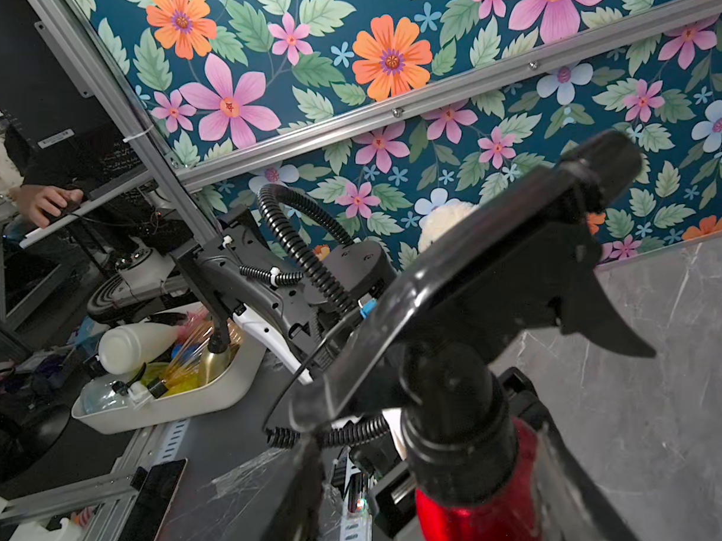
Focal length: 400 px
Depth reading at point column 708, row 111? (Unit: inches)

approximately 22.2 inches

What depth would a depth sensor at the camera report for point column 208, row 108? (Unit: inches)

approximately 24.6 inches

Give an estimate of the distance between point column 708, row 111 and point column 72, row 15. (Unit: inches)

approximately 37.6 inches

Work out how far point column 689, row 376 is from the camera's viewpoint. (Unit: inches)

approximately 20.2 inches

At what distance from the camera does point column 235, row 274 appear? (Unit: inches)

approximately 16.7 inches

